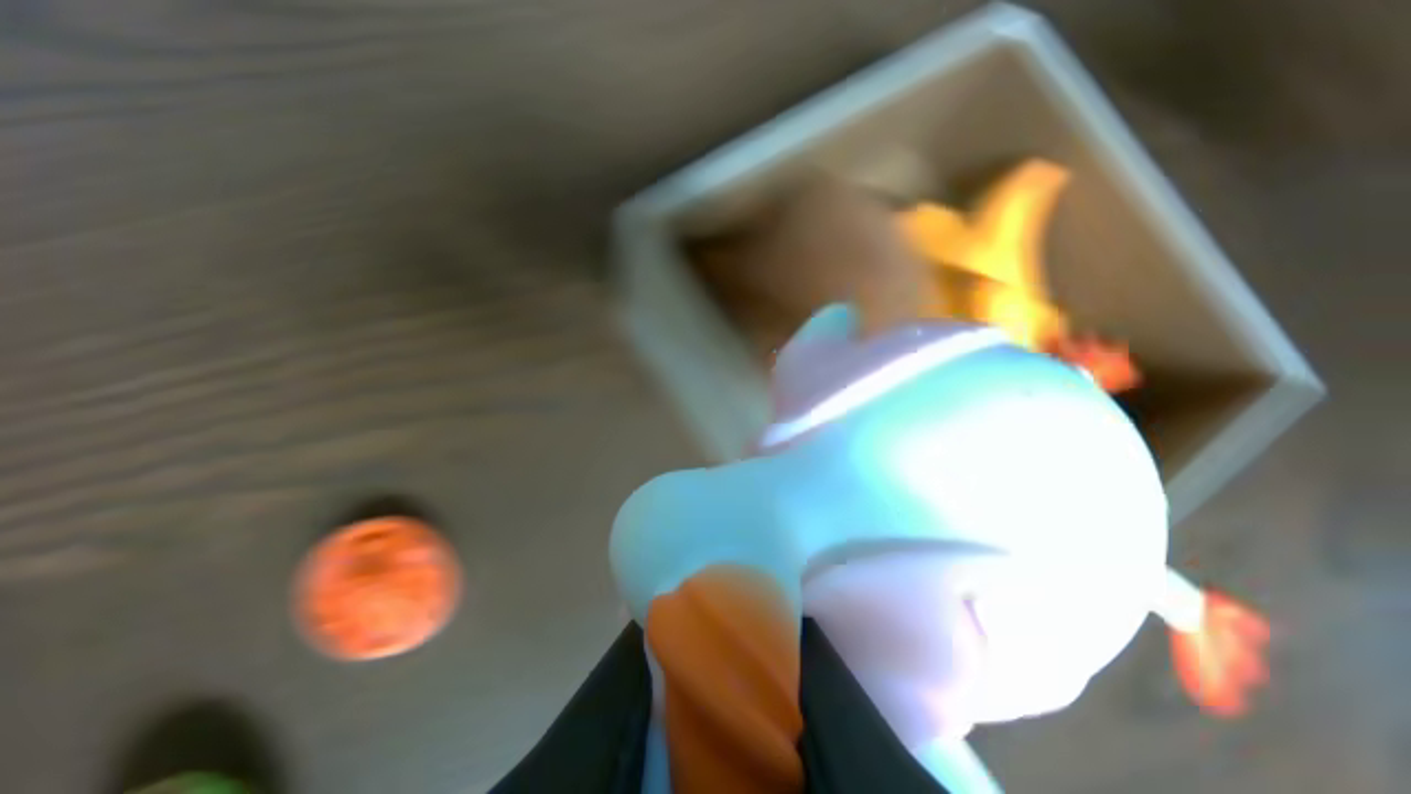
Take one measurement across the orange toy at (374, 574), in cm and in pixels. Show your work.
True size ≈ 5.2 cm
Edge pixels: (365, 521), (388, 656)
Apparent size = √((388 - 365)² + (656 - 521)²) = 137 px
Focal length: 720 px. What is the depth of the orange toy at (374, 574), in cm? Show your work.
Depth = focal length · true size / apparent size = 720 · 5.2 / 137 = 27.3 cm
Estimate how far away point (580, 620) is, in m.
0.30
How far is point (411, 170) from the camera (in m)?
0.33
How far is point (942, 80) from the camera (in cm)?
28.8
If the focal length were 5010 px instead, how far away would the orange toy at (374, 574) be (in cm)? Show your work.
Depth = focal length · true size / apparent size = 5010 · 5.2 / 137 = 190.2 cm
